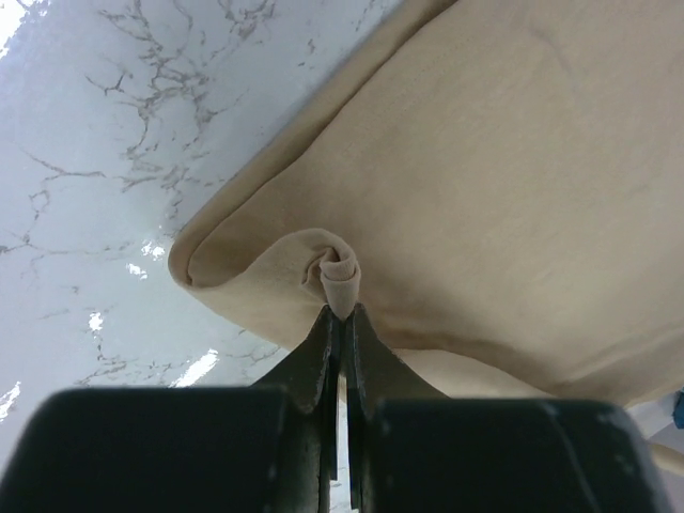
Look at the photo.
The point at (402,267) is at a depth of 22 cm.
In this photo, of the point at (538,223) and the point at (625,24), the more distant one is the point at (538,223).
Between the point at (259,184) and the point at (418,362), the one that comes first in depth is the point at (259,184).
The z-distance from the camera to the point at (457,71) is 16 cm.
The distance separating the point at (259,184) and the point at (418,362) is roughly 16 cm.
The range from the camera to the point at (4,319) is 16 cm.
